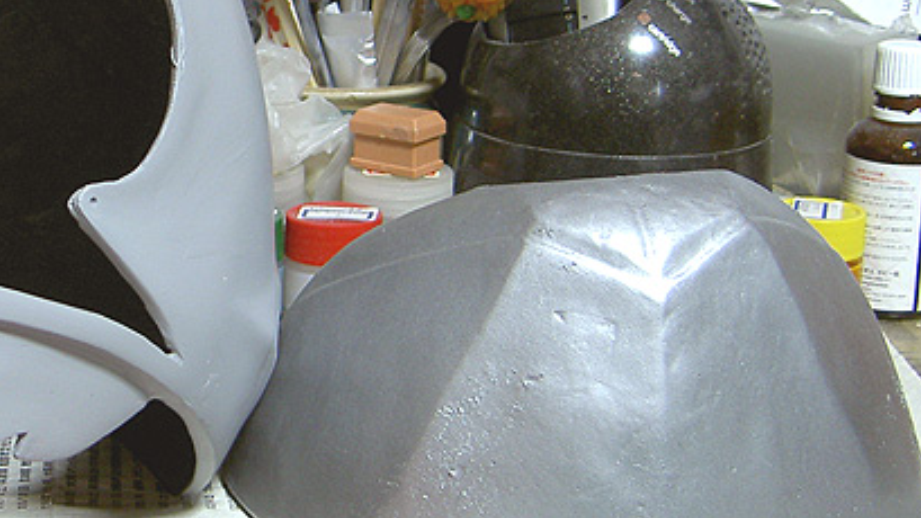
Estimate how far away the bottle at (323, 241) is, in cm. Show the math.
Endpoints: (282, 300), (381, 211)
Actual span ≈ 4.5 cm
Span in pixels = √((381 - 282)² + (300 - 211)²) = 133 px
Focal length ≈ 2030 px
Depth = focal length × actual span / span in pixels = 2030 × 4.5 / 133 = 68.7 cm
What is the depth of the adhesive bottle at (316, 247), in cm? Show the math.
Endpoints: (282, 300), (381, 211)
Actual span ≈ 4.5 cm
Span in pixels = √((381 - 282)² + (300 - 211)²) = 133 px
Depth = focal length × actual span / span in pixels = 2030 × 4.5 / 133 = 68.7 cm
